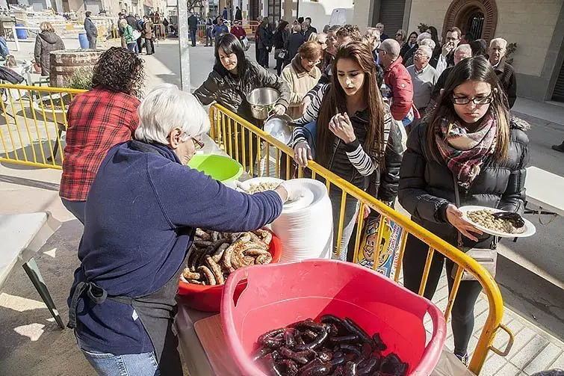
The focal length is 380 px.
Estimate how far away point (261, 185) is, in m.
2.568
